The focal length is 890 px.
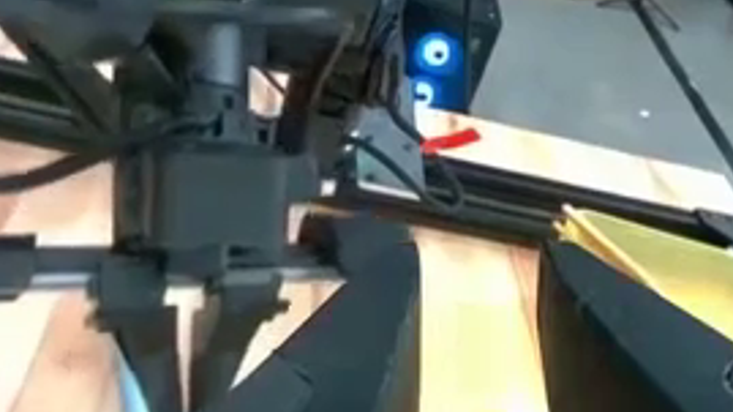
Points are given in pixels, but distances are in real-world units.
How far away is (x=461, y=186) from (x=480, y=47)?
1486 mm

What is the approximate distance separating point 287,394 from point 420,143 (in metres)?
0.611

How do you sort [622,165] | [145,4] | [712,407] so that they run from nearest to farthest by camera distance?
[712,407] < [145,4] < [622,165]

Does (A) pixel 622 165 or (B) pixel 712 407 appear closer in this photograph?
(B) pixel 712 407

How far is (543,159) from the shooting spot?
0.783 metres

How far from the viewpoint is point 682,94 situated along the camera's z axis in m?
3.352

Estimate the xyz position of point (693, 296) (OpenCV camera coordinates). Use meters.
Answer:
(0.224, 0.061, 0.599)

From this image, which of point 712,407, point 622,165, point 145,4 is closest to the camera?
point 712,407

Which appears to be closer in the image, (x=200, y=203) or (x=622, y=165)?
(x=200, y=203)

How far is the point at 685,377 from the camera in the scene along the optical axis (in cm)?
7.0

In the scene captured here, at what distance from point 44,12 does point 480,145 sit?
1.716ft

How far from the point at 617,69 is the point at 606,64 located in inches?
1.95

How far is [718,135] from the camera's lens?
312.2 cm

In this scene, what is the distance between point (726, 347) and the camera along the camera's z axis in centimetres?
7.5

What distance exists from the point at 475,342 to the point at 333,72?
193 millimetres

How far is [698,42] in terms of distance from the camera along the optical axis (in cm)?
394.0

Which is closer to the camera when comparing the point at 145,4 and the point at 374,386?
the point at 374,386

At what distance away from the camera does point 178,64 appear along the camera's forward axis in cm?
33.7

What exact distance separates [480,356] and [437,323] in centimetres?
3.5

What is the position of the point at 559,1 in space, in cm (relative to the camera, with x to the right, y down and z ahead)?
(87.4, -92.2, 389.2)

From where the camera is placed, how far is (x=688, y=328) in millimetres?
79

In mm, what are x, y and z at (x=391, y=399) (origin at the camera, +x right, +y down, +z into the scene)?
(2, 15, 73)

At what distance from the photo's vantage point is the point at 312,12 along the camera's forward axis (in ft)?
1.219
